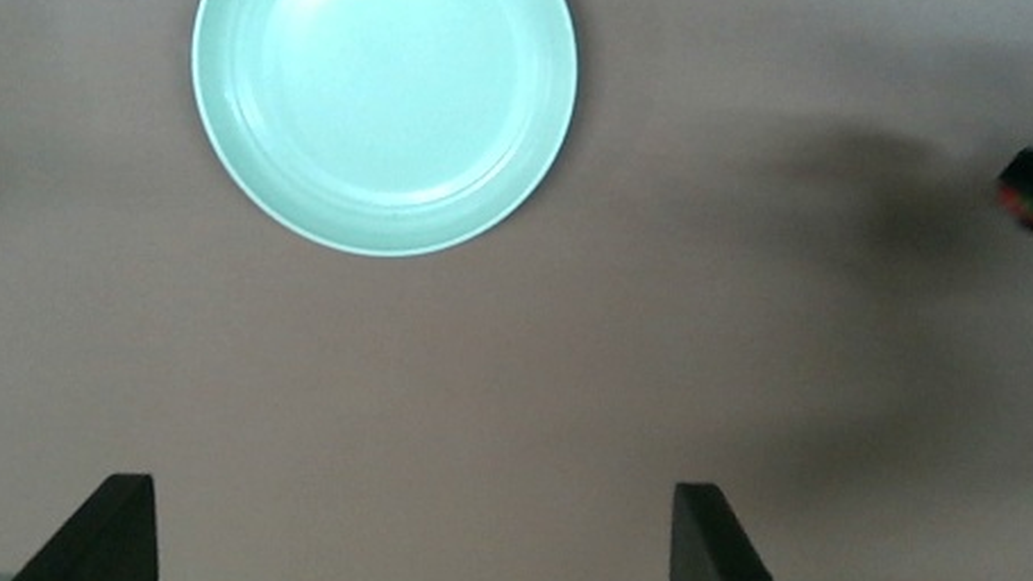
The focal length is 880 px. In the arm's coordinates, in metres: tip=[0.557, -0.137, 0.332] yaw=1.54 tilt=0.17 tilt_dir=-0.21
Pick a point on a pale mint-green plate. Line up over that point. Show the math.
Pale mint-green plate: pixel (384, 64)
Where the gripper would land: (469, 157)
Offset right in the picture: about -0.045 m
Offset up in the picture: about 0.052 m
Picture right, in the arm's axes = (cos(yaw), sin(yaw)) = (cos(1.54), sin(1.54)) = (0.031, 1.000)
Picture up, in the arm's axes = (-sin(yaw), cos(yaw)) = (-1.000, 0.031)
Move = offset right * picture right + offset up * picture up = -0.045 * (0.031, 1.000) + 0.052 * (-1.000, 0.031) = (-0.053, -0.043) m
New position = tip + move = (0.557, -0.137) + (-0.053, -0.043) = (0.504, -0.180) m
Distance to move = sqrt((-0.053)^2 + (-0.043)^2) = 0.068 m
Lined up before the move (within 0.02 m)? 0.068 >= 0.02, so no
